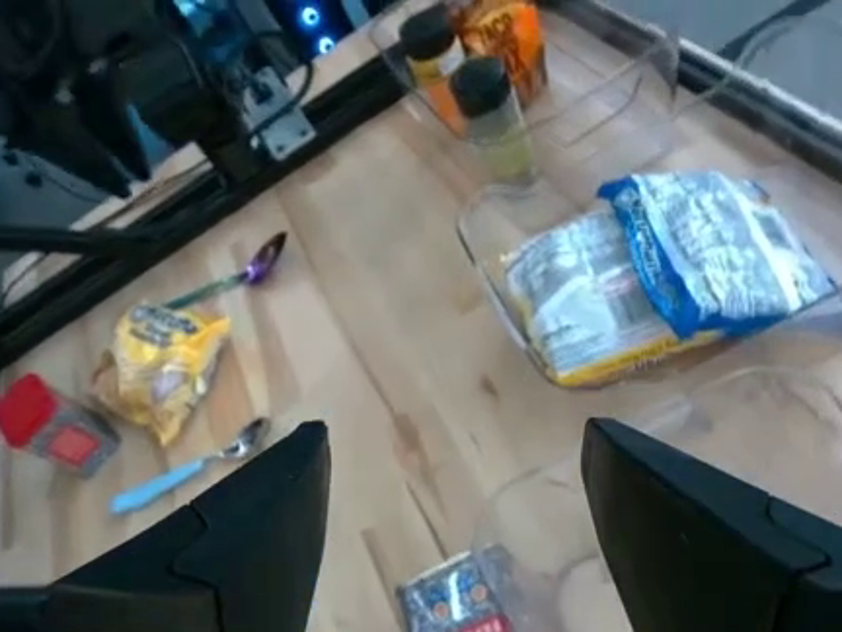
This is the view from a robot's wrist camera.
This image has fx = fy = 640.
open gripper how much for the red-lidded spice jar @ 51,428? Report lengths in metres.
0.049
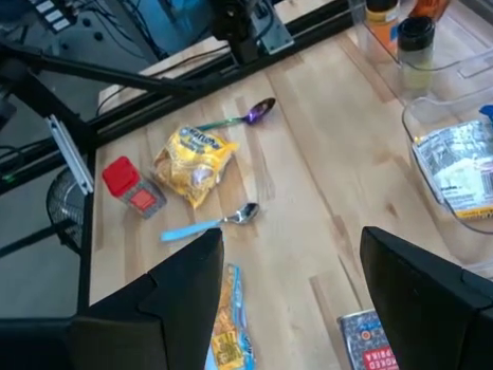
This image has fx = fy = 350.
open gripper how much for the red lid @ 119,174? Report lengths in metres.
0.046
